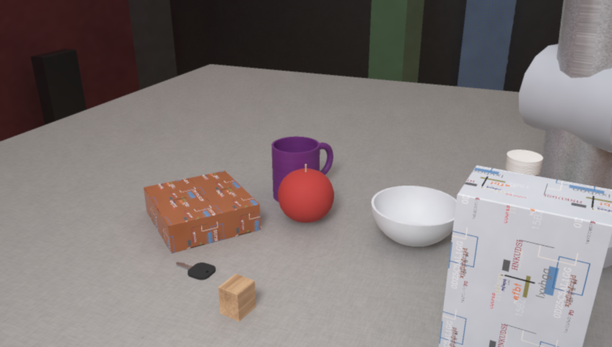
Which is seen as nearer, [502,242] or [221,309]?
[502,242]

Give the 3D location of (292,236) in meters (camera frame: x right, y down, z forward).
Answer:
(-0.017, 0.080, 0.674)

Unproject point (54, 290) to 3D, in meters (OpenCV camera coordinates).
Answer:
(-0.270, 0.126, 0.571)

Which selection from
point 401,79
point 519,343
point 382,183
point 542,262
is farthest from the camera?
point 401,79

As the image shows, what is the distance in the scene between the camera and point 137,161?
906 mm

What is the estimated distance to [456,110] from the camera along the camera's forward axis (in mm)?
1168

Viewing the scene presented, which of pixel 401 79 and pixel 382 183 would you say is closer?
pixel 382 183

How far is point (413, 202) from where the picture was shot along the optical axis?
0.705 metres

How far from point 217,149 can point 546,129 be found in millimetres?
559

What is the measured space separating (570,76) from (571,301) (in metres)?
0.273

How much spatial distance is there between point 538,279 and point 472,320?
0.219 ft

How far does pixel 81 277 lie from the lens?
1.946 ft

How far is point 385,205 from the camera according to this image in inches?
27.36

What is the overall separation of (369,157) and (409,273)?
351 millimetres

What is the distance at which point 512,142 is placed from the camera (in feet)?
3.227

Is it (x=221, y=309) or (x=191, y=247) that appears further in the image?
(x=191, y=247)

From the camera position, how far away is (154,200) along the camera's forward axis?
683 mm

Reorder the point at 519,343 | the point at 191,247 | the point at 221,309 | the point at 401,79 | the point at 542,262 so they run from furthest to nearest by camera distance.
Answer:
the point at 401,79 → the point at 191,247 → the point at 221,309 → the point at 519,343 → the point at 542,262

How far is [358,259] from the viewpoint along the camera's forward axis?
2.049 feet

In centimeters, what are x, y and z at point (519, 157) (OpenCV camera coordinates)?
(18.8, -1.4, 47.0)

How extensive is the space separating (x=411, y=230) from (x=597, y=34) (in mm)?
275

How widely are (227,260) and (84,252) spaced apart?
0.177 meters

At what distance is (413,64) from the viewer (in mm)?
1849
